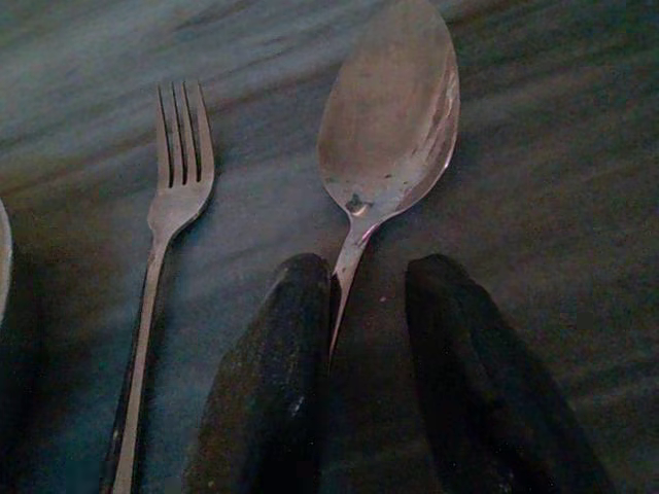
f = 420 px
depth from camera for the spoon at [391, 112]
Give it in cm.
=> 12.4 centimetres.
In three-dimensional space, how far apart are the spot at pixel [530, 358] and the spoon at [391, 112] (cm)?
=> 7.8 centimetres.
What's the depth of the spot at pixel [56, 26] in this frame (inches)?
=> 8.6 inches.
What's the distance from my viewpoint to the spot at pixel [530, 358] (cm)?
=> 7.8 centimetres.
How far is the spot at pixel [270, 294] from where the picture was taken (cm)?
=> 8.2 centimetres.
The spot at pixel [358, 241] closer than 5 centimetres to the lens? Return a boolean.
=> False
